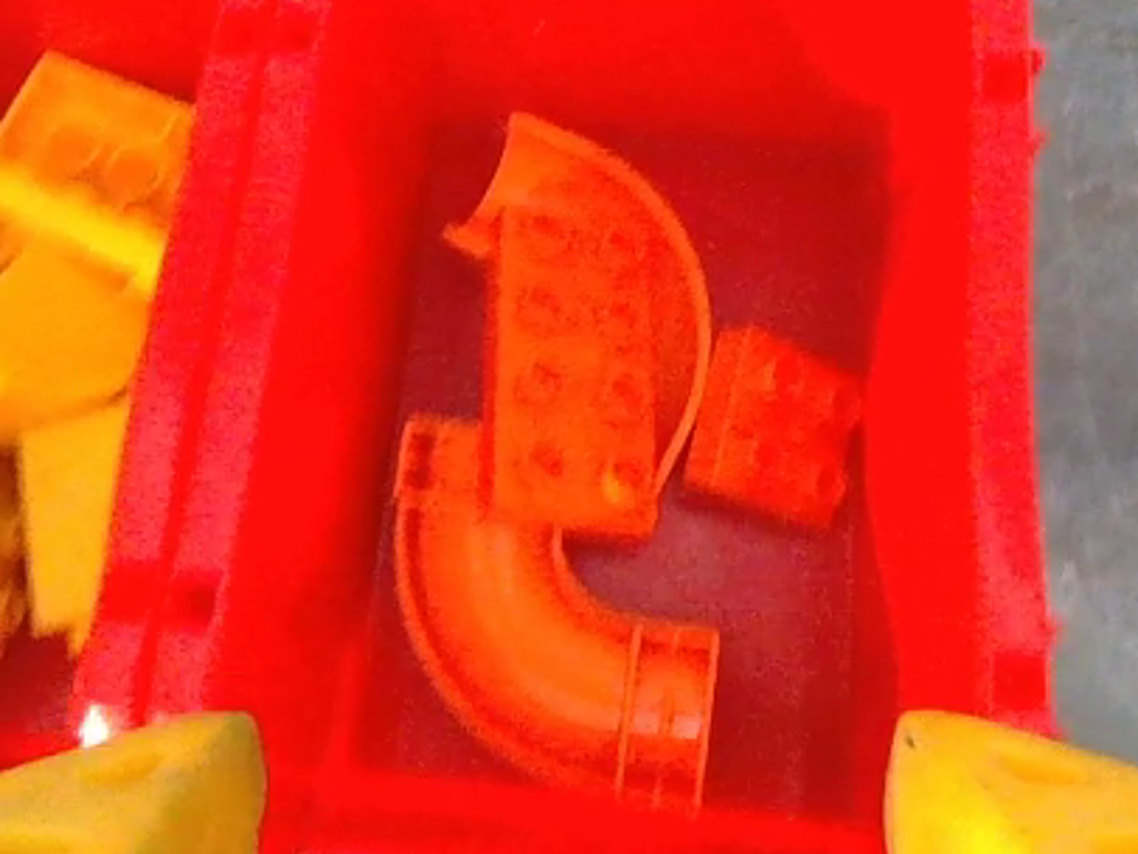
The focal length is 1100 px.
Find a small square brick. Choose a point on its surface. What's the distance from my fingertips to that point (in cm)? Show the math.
Where the fingertips would meet: pixel (577, 766), depth ≈ 9.3 cm
Small square brick: pixel (774, 425), depth ≈ 21.1 cm
Forward = object depth - fingertip depth = 21.1 - 9.3 = 11.8 cm
Right of the fingertips ≈ 3.8 cm
Down from the fingertips ≈ -2.1 cm
Straight-line distance = √(forward² + right² + down²) = √(11.8² + 3.8² + (-2.1)²) = 12.6 cm
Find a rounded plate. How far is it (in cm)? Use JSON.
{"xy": [672, 301], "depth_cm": 22.0}
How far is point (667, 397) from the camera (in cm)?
21.4
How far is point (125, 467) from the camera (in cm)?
15.8
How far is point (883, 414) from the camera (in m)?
0.198
